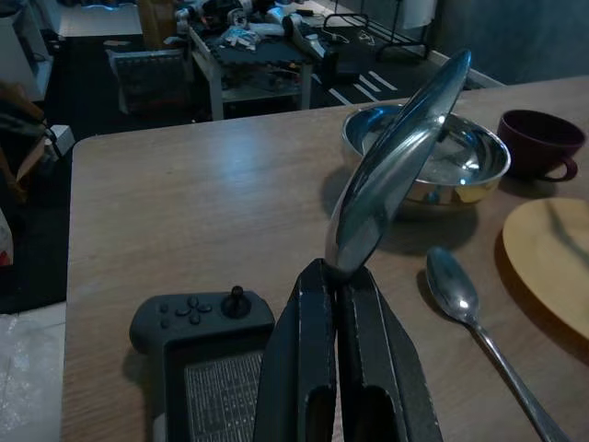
How long is the steel spoon at 396,157, as best you can tell?
=> 2.4 inches
Grasp planning: width of the steel spoon at 396,157?
=> 0.5 inches
